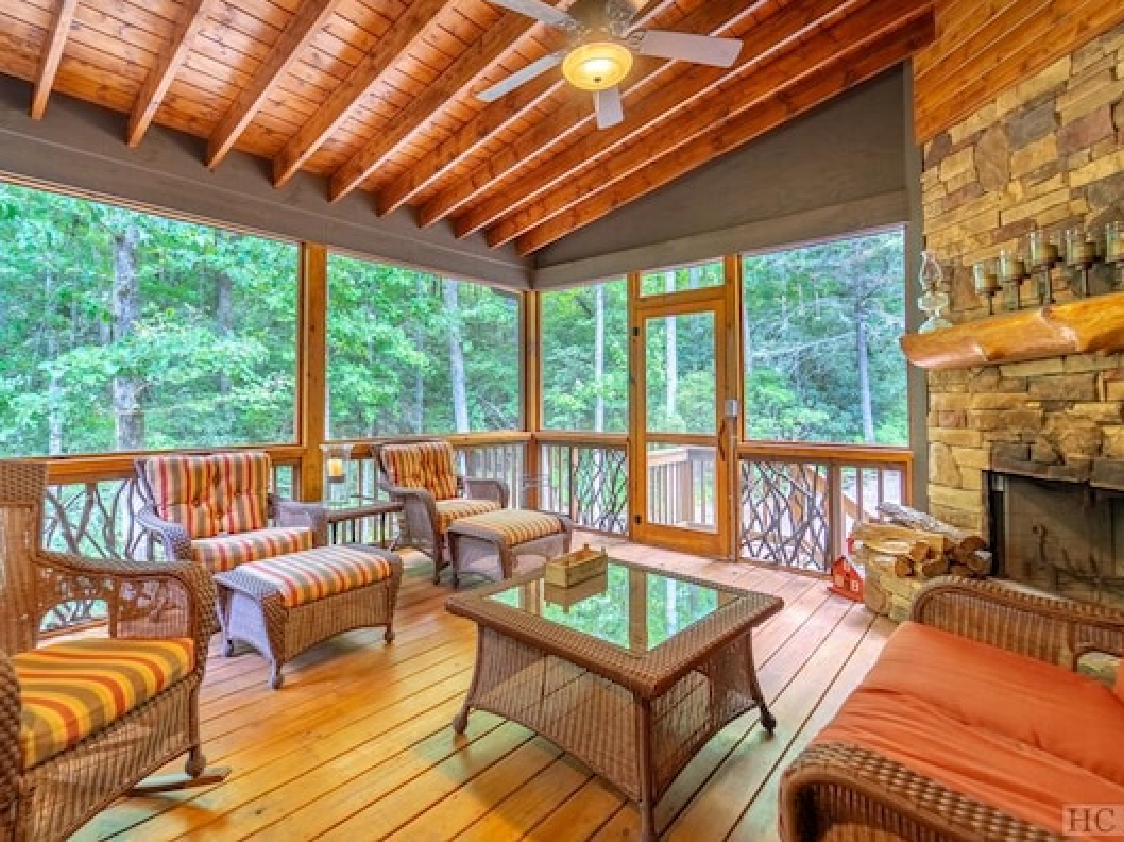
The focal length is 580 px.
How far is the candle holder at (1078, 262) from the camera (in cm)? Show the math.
Opposite edges: (1078, 227), (1081, 297)
Real span ≈ 30.7 cm
Apparent span = √((1081 - 1078)² + (297 - 227)²) = 70 px
Distance = focal length · real span / apparent span = 580 · 30.7 / 70 = 254.4 cm
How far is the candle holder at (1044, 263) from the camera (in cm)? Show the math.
Opposite edges: (1041, 229), (1049, 305)
Real span ≈ 36.0 cm
Apparent span = √((1049 - 1041)² + (305 - 229)²) = 76 px
Distance = focal length · real span / apparent span = 580 · 36.0 / 76 = 274.7 cm
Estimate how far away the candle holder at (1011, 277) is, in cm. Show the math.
Opposite edges: (1009, 251), (1015, 310)
Real span ≈ 29.8 cm
Apparent span = √((1015 - 1009)² + (310 - 251)²) = 59 px
Distance = focal length · real span / apparent span = 580 · 29.8 / 59 = 292.9 cm
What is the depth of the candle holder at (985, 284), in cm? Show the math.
Opposite edges: (982, 260), (991, 314)
Real span ≈ 28.7 cm
Apparent span = √((991 - 982)² + (314 - 260)²) = 55 px
Distance = focal length · real span / apparent span = 580 · 28.7 / 55 = 302.7 cm
